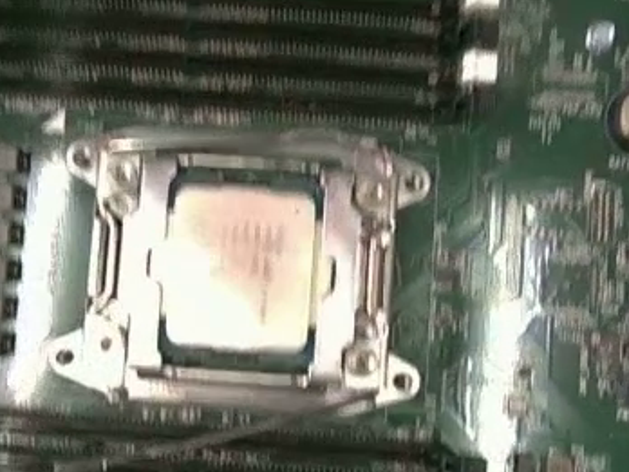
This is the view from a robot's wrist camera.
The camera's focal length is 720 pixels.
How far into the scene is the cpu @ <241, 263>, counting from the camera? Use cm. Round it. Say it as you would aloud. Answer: Twenty centimetres.
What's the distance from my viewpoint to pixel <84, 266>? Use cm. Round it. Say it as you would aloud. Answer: Twenty centimetres.
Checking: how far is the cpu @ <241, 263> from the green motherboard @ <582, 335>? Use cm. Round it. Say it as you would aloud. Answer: Ten centimetres.
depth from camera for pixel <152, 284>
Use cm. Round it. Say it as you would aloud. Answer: Nineteen centimetres.
